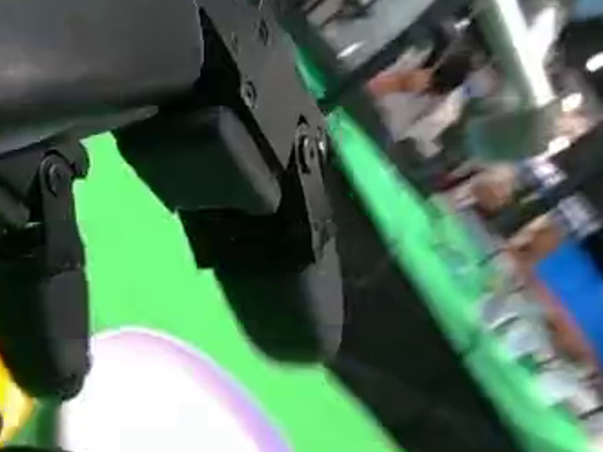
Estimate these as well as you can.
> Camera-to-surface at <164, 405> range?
I'd estimate 37.9 cm.
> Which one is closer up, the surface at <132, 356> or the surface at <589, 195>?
The surface at <132, 356> is closer to the camera.
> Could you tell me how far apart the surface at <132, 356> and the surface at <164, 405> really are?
Close to 3.6 cm.
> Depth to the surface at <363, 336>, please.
It's about 110.2 cm away.
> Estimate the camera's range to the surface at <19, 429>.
It's roughly 28.2 cm from the lens.
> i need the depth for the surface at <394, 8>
Roughly 160.5 cm.
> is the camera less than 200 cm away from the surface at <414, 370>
Yes
